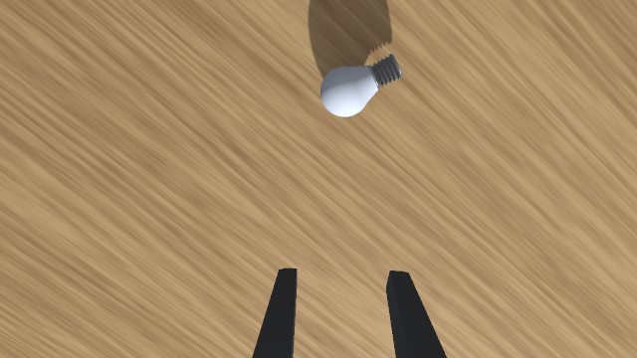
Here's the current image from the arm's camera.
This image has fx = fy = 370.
The bulb at (x=356, y=86) is it farther from camera than the spot at (x=244, y=146)?
No
Find the distance between the spot at (x=98, y=79) and the camera. Measure in centimetres. Number only.
21.9
Estimate the camera's range to the spot at (x=69, y=59). Measure in centimetres. Number only.
21.6
For this image, determine the depth of the spot at (x=79, y=328). Measure in centimetres. Number only.
27.7
Do you think the spot at (x=134, y=202) or the spot at (x=253, y=41) is closer to the camera?
spot at (x=253, y=41)
How far does the camera sit from the spot at (x=631, y=83)? Measure in centimetres. Number only.
20.4
